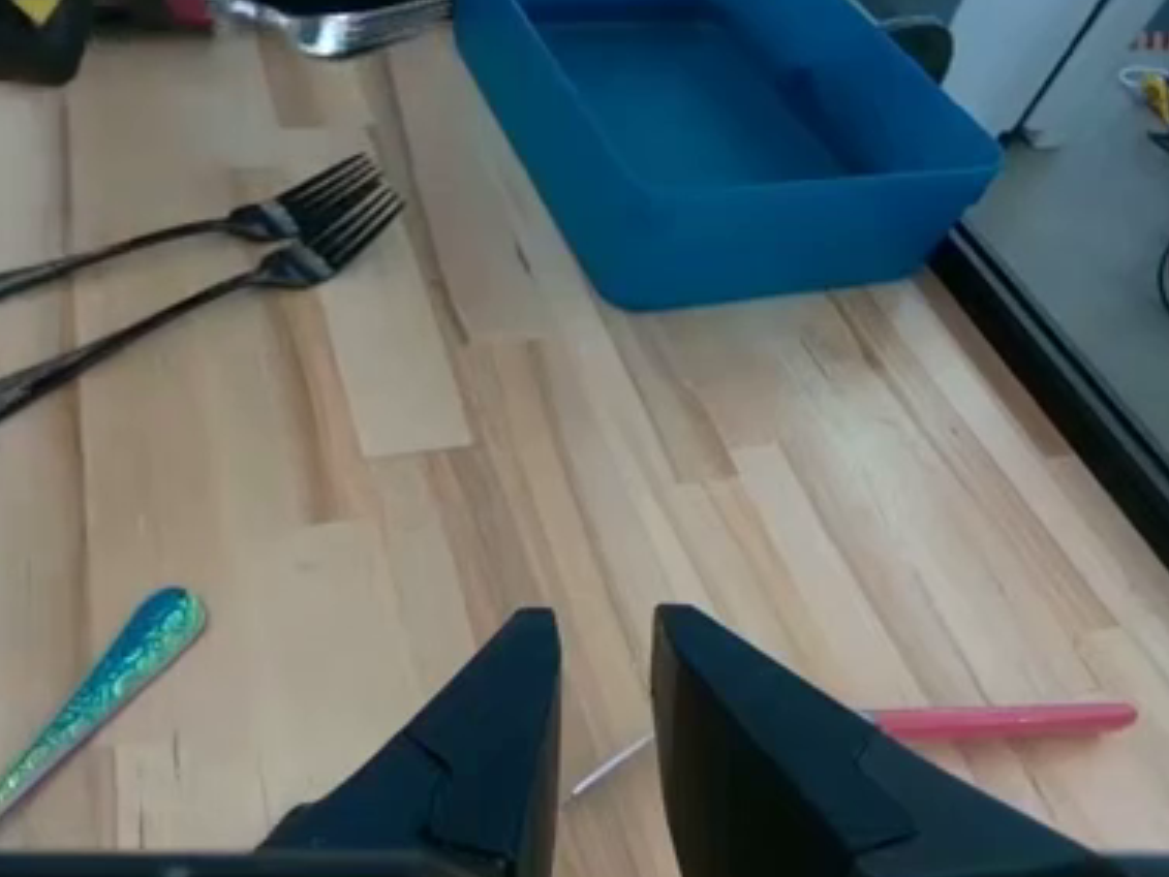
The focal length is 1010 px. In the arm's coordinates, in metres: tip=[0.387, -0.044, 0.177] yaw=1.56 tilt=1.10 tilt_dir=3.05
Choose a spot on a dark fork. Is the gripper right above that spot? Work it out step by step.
Dark fork: at (311, 261)
Where the gripper would land: below the picture
Error right in the picture ≈ -0.073 m
Error up in the picture ≈ 0.280 m
Picture right, in the arm's axes = (cos(yaw), sin(yaw)) = (cos(1.56), sin(1.56)) = (0.011, 1.000)
Picture up, in the arm's axes = (-sin(yaw), cos(yaw)) = (-1.000, 0.011)
Move = error right × picture right + error up × picture up = -0.073 × (0.011, 1.000) + 0.280 × (-1.000, 0.011) = (-0.281, -0.070) m
Target = tip + move = (0.387, -0.044) + (-0.281, -0.070) = (0.106, -0.114) m
Distance to move = √((-0.281)² + (-0.070)²) = 0.290 m
Lined up (within 0.02 m)? 0.290 ≥ 0.02, so no
